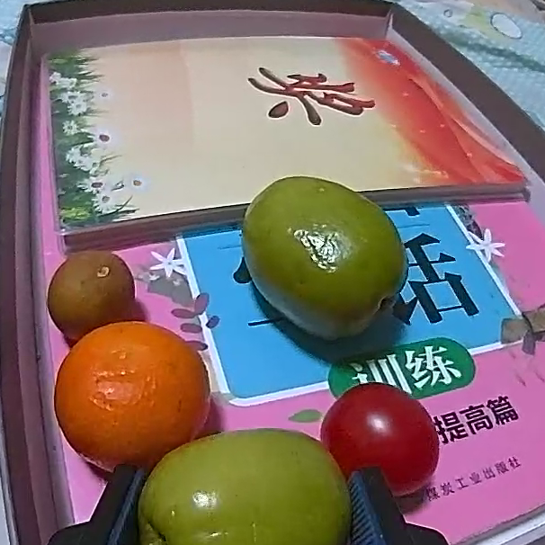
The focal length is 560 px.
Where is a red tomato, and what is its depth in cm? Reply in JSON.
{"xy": [381, 427], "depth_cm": 12.5}
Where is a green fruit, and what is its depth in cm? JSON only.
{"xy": [246, 512], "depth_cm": 9.4}
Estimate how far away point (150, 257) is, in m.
0.181
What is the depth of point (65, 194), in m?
0.181
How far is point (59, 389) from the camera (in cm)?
12.3
